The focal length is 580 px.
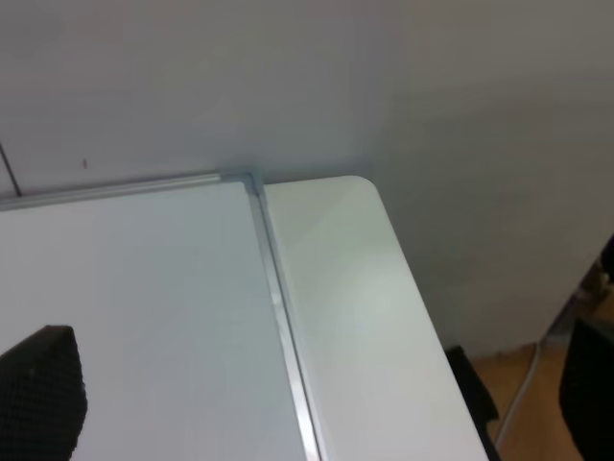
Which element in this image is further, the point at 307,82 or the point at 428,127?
the point at 428,127

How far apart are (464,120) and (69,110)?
413mm

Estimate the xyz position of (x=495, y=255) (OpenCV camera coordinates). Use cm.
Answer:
(29.5, 3.4, 89.9)

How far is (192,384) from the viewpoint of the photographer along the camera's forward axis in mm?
476

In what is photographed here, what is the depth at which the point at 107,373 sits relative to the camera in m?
0.48

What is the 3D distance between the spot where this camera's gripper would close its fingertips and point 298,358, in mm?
379

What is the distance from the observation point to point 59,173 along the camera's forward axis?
60.2cm

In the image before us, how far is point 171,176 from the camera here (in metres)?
0.63

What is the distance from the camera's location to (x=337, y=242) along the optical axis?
0.59m

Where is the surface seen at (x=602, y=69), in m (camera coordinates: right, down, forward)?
(0.322, -0.178, 0.631)

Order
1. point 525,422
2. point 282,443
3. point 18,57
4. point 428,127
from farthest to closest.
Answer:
point 525,422, point 428,127, point 18,57, point 282,443

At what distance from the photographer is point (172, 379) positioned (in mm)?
479

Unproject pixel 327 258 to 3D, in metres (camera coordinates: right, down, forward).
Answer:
(0.023, 0.025, 0.573)

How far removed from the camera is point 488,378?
121.0cm

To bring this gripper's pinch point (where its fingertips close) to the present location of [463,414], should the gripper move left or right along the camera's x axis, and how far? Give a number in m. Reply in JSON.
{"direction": "right", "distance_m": 0.123}

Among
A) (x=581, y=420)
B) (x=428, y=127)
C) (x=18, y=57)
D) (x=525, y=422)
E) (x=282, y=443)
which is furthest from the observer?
(x=525, y=422)

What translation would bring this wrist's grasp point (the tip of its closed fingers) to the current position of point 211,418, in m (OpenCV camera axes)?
(-0.078, 0.114, 0.338)

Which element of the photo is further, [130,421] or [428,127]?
[428,127]

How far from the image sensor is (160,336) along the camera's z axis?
0.51 m

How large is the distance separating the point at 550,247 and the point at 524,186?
18.4cm

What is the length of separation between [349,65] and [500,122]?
211 mm

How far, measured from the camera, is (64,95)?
0.53 m

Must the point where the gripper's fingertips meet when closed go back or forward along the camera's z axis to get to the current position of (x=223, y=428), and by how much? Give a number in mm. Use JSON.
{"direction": "forward", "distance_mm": 332}

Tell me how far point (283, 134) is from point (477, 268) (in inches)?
17.87

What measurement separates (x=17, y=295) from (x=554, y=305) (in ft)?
2.98

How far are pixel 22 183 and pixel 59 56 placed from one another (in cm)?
16.8
